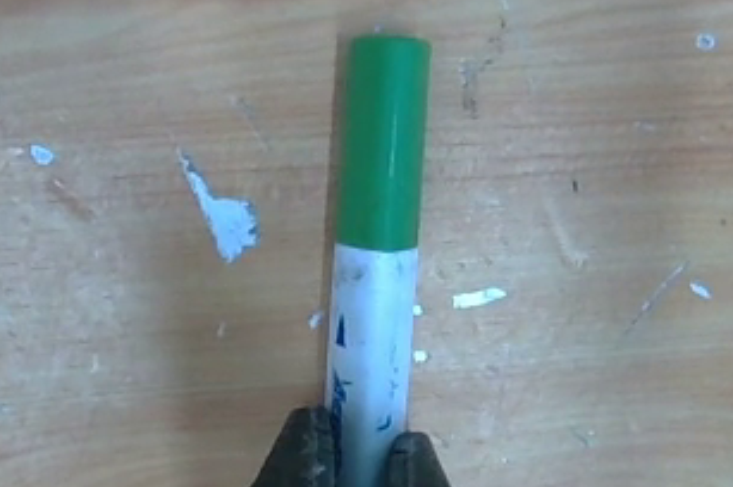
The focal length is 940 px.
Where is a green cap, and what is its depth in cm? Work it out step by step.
Location: (385, 68)
Edge pixels: (376, 248), (390, 36)
Apparent span = √((390 − 376)² + (248 − 36)²) = 212 px
Actual span ≈ 3.0 cm
Depth = focal length × actual span ÷ apparent span = 940 × 3.0 ÷ 212 = 13.3 cm
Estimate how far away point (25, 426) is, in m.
0.14
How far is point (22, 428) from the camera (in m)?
0.14
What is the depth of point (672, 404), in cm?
16.0
